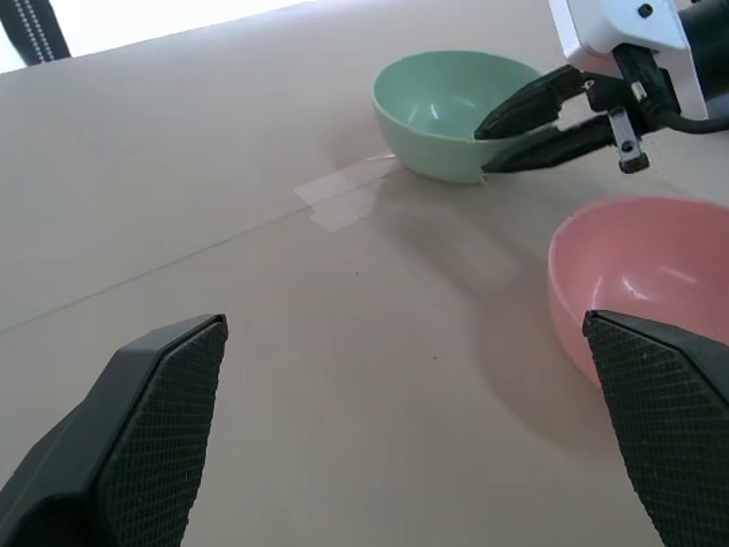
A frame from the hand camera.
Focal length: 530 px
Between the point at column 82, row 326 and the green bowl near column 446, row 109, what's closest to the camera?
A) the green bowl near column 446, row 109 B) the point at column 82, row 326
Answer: B)
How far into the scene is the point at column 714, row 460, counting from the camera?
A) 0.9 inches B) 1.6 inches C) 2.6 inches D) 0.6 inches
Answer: C)
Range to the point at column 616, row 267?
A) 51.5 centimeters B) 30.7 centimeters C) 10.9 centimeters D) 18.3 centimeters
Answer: B)
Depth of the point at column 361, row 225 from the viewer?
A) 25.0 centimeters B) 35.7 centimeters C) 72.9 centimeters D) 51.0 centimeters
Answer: B)
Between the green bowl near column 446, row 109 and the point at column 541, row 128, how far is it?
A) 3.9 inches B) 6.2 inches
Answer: A)
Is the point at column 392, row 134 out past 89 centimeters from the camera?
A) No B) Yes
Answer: A)
